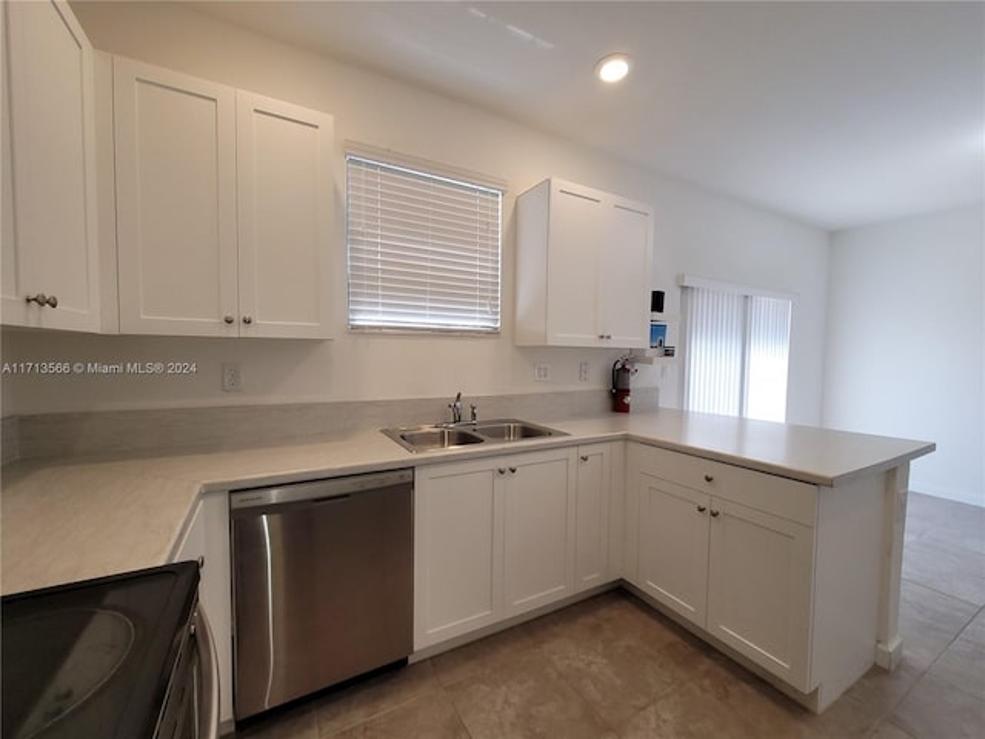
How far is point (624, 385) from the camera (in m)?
2.891
